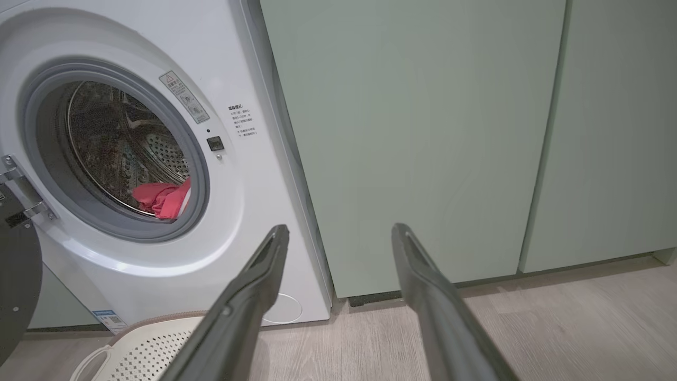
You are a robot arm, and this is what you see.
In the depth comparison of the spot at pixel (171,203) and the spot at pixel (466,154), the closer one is the spot at pixel (466,154).
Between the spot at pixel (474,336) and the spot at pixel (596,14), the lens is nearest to the spot at pixel (474,336).
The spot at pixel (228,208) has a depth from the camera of twenty inches.
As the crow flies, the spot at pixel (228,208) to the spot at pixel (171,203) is seven inches.
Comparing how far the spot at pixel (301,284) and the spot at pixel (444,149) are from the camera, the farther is the spot at pixel (301,284).
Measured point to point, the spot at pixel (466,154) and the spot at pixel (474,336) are eighteen inches apart.
